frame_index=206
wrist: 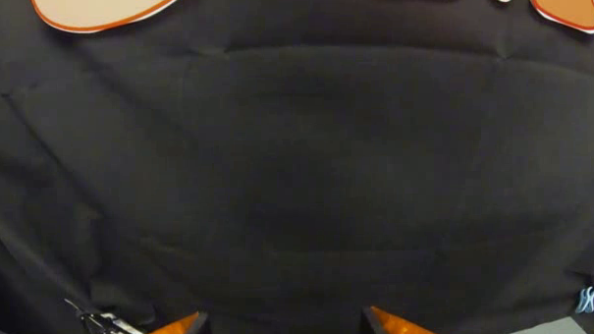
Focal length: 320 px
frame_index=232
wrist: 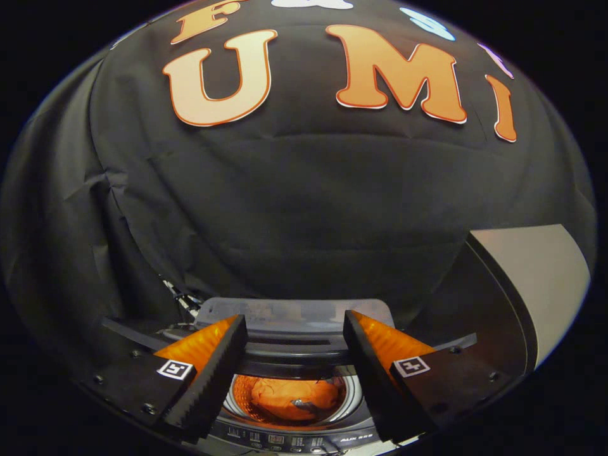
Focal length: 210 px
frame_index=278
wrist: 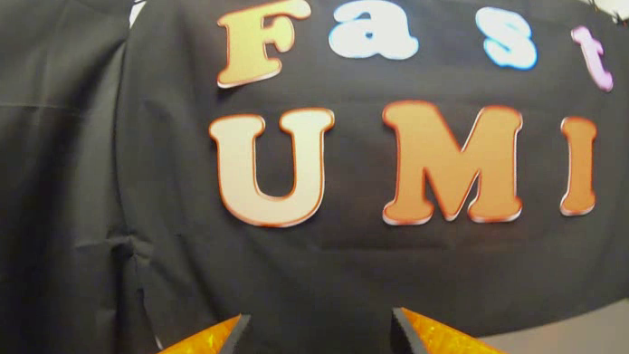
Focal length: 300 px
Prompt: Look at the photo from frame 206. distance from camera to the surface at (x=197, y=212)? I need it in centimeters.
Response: 49.8

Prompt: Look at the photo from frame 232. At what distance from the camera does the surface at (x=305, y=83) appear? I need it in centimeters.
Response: 28.1

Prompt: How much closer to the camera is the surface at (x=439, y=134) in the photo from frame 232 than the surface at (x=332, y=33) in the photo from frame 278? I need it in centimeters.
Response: 21.1

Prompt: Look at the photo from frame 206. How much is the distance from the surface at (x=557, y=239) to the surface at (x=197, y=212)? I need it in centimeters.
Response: 71.2

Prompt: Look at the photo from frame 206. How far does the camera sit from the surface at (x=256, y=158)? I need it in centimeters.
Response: 44.2

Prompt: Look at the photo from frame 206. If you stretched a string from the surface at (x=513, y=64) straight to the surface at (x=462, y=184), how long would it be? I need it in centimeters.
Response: 22.3

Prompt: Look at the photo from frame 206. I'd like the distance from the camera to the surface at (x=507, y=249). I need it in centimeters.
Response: 50.7

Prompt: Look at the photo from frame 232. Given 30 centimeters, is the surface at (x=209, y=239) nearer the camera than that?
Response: no

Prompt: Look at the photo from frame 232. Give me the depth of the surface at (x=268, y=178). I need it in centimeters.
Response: 40.9

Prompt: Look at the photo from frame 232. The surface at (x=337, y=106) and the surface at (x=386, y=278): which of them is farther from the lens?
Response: surface at (x=386, y=278)

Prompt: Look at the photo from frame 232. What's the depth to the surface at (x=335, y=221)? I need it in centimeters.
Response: 46.0

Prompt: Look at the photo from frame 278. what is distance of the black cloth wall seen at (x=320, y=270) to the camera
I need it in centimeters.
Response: 54.3

